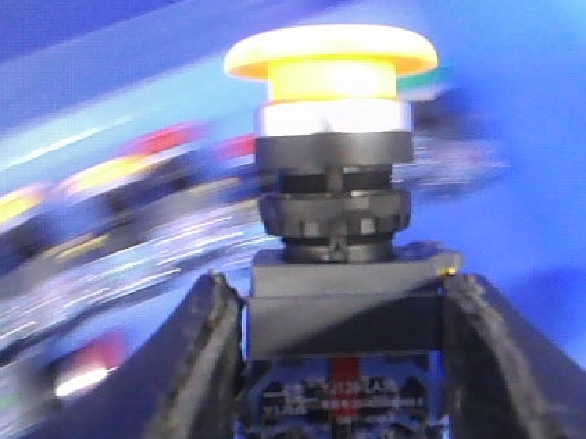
[INFO] width of the yellow button at 310,63 in scene: 0.5 inches
[INFO] the yellow button at 310,63 longest visible dimension: 1.5 inches
